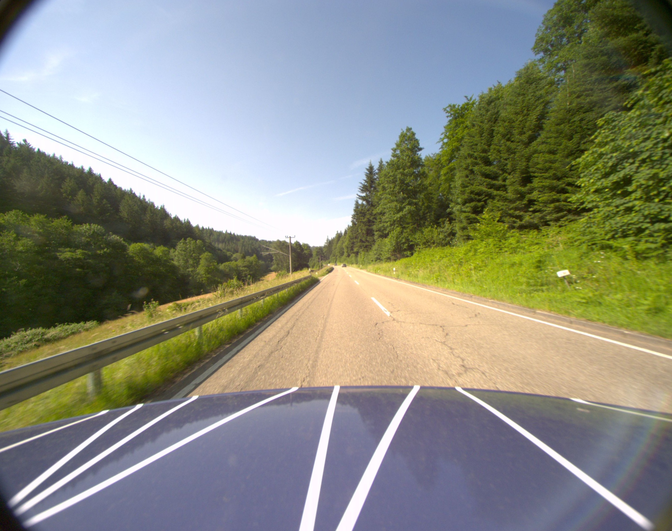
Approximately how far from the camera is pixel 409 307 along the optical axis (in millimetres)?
8860

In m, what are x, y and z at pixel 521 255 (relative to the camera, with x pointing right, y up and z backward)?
(8.76, 0.60, -11.23)

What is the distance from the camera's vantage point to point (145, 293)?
6122cm

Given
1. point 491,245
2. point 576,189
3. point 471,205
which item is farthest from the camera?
point 471,205

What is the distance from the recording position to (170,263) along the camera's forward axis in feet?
243

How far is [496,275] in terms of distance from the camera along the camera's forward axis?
11.0 meters

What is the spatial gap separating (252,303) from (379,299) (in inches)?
237

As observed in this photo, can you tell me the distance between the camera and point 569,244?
30.3 ft

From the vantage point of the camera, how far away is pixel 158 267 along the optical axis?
2586 inches

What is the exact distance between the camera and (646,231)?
6.32 metres

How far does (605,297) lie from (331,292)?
11.1 meters

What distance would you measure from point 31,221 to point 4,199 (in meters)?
49.9

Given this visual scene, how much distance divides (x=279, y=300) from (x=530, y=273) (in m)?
10.1

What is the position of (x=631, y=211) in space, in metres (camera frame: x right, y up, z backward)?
(8.88, 1.72, -7.13)

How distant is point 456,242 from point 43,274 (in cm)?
7285

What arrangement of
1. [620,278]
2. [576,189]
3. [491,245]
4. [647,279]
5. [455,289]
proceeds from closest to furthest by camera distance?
[647,279] < [620,278] < [455,289] < [491,245] < [576,189]

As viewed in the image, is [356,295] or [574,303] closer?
[574,303]

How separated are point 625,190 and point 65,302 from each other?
72935 millimetres

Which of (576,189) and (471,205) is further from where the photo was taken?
(471,205)

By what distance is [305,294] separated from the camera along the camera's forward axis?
1395 cm

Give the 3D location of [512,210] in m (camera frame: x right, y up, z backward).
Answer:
(19.29, 6.36, -26.00)

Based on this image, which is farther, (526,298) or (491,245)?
(491,245)

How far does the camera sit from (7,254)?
44498 mm
